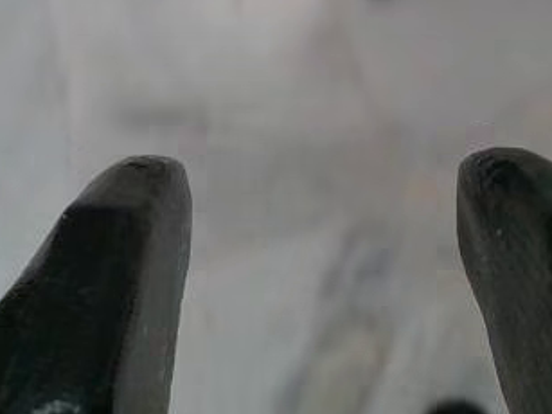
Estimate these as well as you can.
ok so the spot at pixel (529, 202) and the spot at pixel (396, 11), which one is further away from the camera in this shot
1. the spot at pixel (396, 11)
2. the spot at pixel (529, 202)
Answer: 1
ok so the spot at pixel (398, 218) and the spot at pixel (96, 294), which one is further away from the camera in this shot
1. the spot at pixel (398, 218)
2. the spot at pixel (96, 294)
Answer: 1
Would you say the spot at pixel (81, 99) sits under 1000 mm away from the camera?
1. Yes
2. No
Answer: 1
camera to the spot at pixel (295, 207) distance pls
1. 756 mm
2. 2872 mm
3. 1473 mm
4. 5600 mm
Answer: 1
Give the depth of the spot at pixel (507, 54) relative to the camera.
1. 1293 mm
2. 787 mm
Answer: 2
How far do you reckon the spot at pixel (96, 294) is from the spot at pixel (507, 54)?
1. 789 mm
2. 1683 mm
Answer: 1
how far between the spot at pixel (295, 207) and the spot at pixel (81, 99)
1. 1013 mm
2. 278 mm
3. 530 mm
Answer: 2
